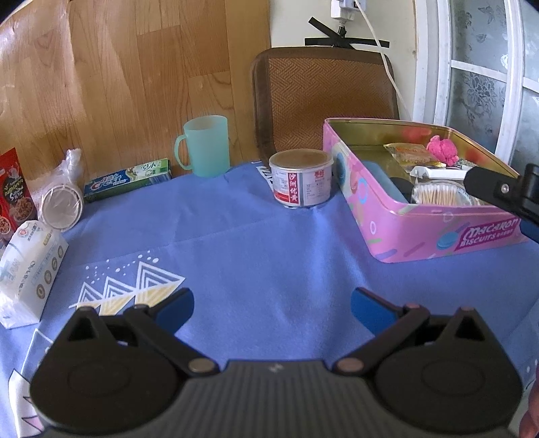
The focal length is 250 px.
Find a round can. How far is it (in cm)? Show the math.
Location: (302, 182)
Opposite edges: (273, 179), (332, 176)
Size in pixels = √((332 - 273)² + (179 - 176)²) = 59 px
Actual size ≈ 7.9 cm
Distance from the camera = focal length · actual size / size in pixels = 250 · 7.9 / 59 = 33.5 cm
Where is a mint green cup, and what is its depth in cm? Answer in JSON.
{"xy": [205, 145], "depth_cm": 41.4}
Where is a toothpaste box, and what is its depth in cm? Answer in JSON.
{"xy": [125, 178], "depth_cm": 43.1}
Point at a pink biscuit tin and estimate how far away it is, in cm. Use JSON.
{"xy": [438, 236], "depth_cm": 21.3}
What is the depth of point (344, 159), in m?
0.31
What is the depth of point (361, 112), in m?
0.53
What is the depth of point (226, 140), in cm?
43.8
